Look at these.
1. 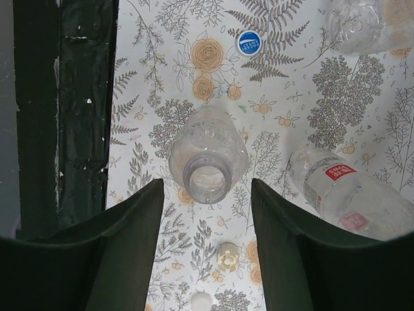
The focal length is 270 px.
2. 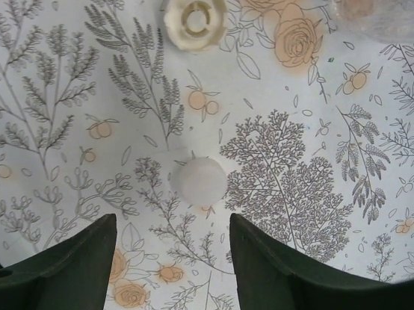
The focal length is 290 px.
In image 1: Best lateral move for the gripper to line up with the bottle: right.
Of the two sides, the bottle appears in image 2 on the right.
